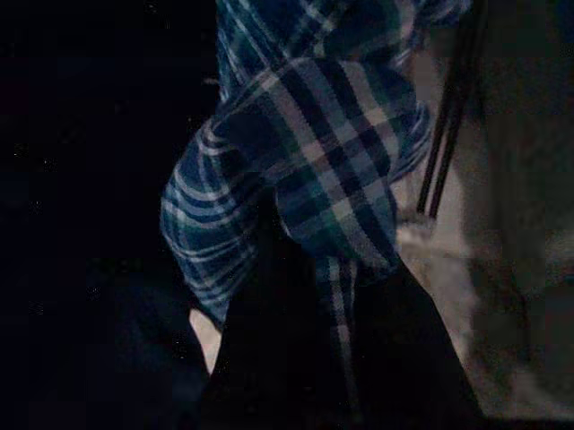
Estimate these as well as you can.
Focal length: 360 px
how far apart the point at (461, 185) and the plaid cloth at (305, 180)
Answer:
Around 77.4 centimetres, point to point.
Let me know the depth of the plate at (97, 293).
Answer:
There isn't a plate in this view.
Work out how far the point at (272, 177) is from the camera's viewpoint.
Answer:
Close to 6.2 centimetres.
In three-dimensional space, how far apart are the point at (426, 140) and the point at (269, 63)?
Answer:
3.7 centimetres or so.
